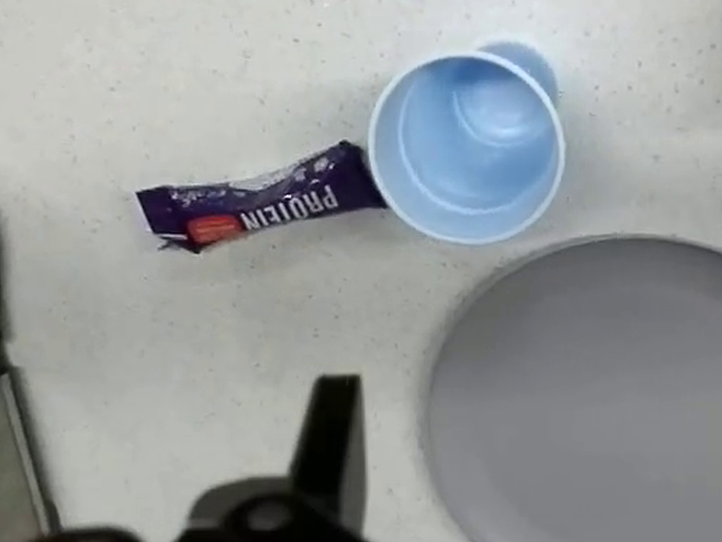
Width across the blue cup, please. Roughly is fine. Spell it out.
Nine centimetres
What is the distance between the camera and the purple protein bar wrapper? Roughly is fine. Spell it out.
Sixty centimetres
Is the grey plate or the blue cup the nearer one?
The blue cup
